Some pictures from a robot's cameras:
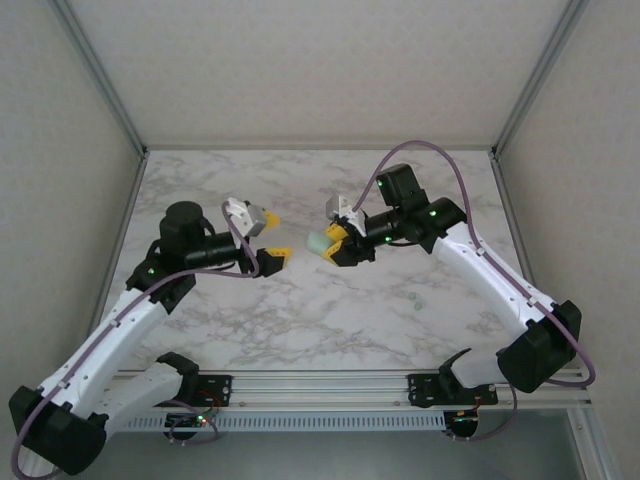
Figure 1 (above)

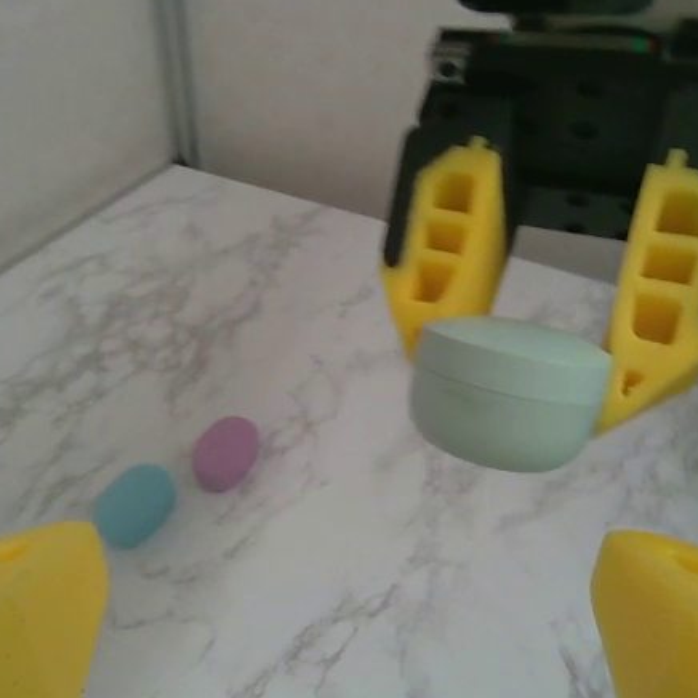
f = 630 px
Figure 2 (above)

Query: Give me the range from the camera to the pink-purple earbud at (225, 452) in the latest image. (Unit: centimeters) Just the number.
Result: 45.5
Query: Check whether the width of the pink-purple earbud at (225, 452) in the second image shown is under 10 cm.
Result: yep
